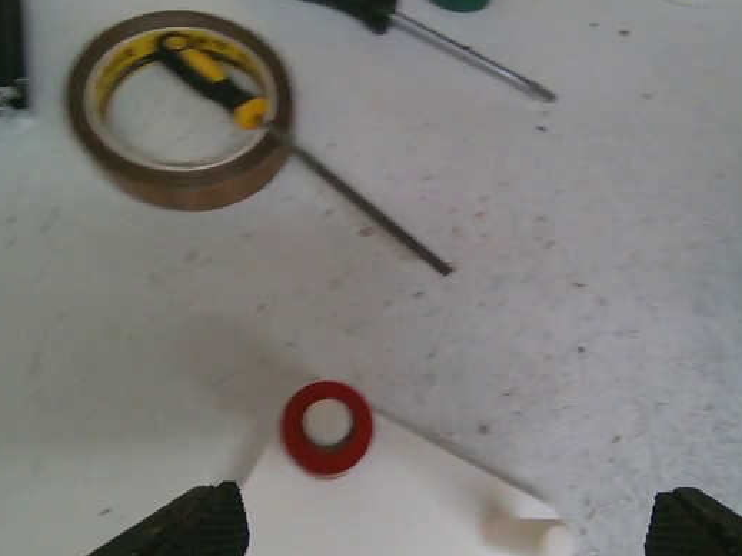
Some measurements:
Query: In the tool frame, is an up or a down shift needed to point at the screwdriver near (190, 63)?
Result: up
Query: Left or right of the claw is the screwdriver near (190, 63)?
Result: left
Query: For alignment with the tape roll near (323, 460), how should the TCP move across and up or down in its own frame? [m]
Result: left 0.039, down 0.039
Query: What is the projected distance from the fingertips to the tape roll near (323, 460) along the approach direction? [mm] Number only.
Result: 62
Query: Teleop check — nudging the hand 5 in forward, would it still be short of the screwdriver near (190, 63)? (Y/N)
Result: Y.
